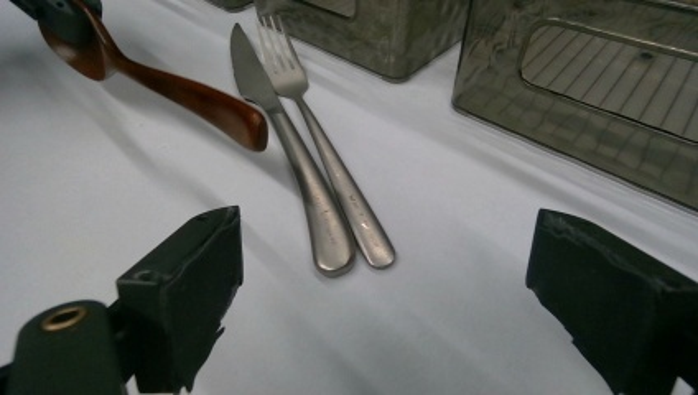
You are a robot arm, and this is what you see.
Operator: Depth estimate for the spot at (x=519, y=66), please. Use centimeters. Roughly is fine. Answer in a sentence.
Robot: I'd say 17 centimeters.
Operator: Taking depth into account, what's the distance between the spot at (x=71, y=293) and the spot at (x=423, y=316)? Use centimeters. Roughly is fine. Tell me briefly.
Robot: Roughly 14 centimeters.
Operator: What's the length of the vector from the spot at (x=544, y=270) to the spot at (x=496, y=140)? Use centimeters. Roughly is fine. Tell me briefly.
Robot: Around 12 centimeters, point to point.
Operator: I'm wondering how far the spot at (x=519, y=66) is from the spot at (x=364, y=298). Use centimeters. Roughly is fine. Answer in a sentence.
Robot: The distance is about 13 centimeters.
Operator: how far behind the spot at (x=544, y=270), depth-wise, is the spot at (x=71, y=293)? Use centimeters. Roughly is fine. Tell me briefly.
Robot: By about 6 centimeters.
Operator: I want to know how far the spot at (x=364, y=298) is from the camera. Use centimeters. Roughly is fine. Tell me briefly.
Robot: 14 centimeters, roughly.
